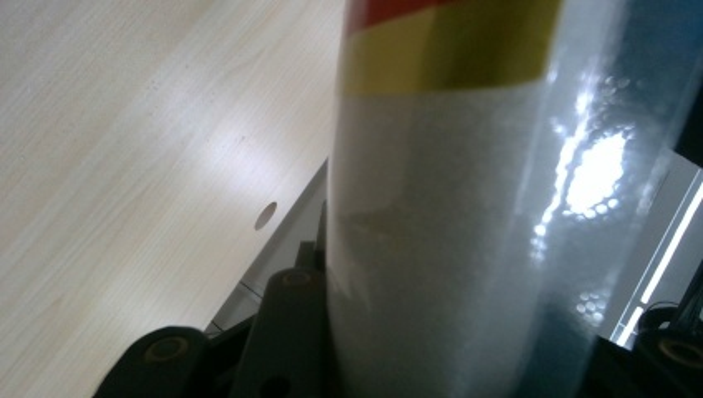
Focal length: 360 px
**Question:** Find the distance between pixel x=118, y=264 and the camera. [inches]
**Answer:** 11.3 in.

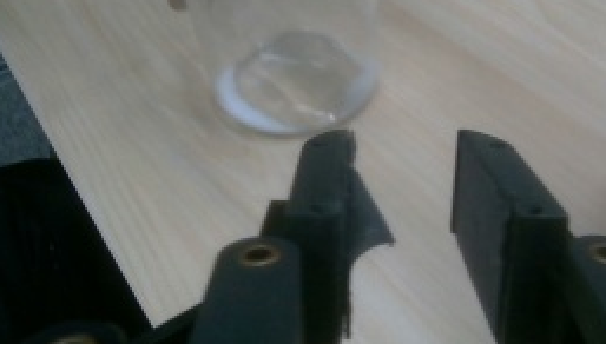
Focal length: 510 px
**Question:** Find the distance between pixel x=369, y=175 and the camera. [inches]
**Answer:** 8.4 in.

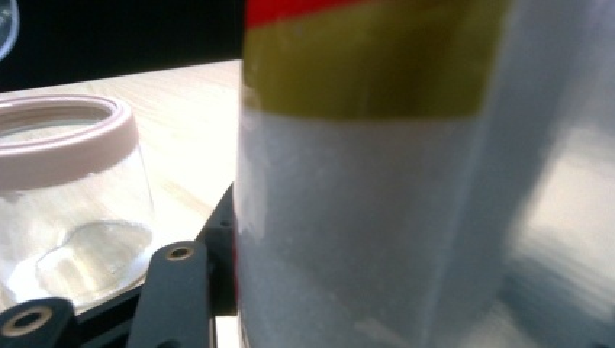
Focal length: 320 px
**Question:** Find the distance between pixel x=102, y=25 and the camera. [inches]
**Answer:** 22.1 in.

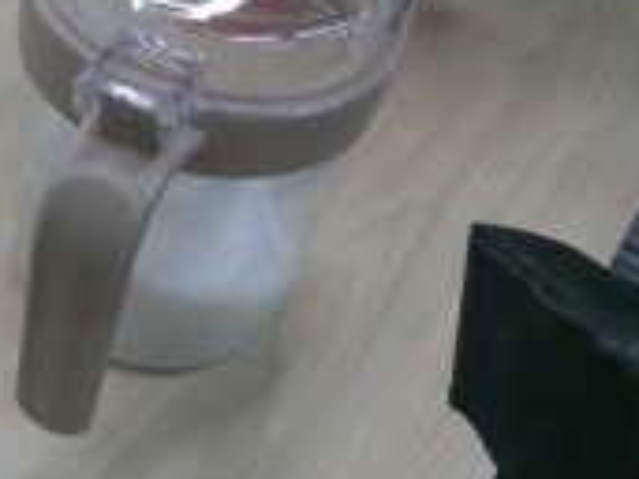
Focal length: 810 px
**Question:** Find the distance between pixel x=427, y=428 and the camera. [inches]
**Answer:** 9.0 in.

